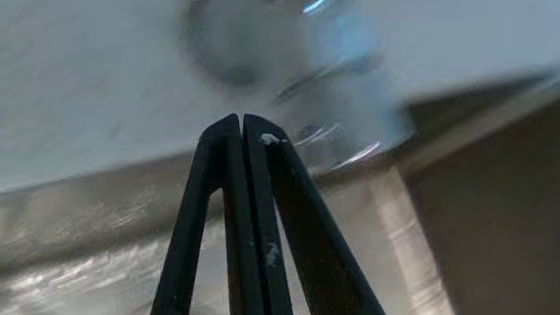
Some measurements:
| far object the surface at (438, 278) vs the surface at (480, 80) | The surface at (438, 278). |
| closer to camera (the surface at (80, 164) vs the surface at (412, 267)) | The surface at (80, 164). |
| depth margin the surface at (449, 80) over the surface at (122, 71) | 99 millimeters. |
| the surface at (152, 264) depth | 504 millimeters. |
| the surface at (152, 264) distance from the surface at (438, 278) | 223 millimeters. |
